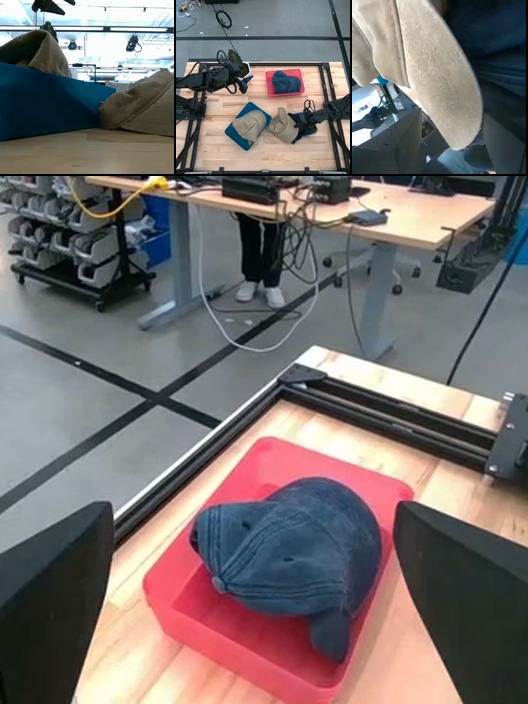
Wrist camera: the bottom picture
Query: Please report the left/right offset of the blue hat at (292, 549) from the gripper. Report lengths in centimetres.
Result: 5.8 cm right
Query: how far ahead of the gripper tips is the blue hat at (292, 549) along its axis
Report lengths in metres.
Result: ~0.271 m
